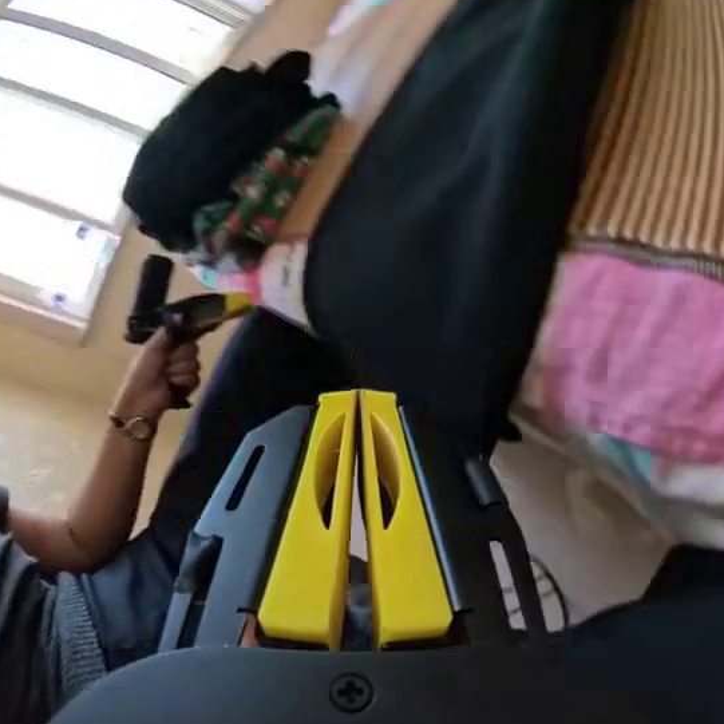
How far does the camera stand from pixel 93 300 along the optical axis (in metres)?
1.242

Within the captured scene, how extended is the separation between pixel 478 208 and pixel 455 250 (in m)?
0.029

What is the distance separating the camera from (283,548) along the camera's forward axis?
0.219 ft

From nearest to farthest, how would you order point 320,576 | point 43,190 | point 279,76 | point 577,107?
point 320,576, point 577,107, point 279,76, point 43,190

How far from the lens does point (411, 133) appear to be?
0.982 feet

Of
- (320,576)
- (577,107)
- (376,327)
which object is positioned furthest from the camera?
(376,327)

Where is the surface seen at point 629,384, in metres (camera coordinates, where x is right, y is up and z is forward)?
(0.111, -0.007, 0.133)

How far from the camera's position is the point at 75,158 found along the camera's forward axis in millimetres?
1154

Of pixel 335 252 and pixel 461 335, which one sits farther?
pixel 335 252

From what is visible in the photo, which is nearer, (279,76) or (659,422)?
(659,422)

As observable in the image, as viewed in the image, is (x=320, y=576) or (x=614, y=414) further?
(x=614, y=414)

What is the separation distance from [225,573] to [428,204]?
24.5 centimetres

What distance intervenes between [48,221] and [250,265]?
52.96 inches

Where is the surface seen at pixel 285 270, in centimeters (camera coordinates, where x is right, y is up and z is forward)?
(-8.9, 10.8, 43.1)

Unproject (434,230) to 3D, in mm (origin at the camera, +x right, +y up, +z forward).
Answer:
(47, 85, 234)

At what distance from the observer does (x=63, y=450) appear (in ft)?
3.028

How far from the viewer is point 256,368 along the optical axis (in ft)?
1.512

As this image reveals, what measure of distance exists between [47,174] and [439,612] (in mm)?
1864

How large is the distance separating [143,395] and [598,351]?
1.328 ft

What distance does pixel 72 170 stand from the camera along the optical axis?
1161 mm

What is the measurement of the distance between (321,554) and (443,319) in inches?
6.68

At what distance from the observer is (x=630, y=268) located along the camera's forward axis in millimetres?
136

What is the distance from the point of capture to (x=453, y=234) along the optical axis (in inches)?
8.69
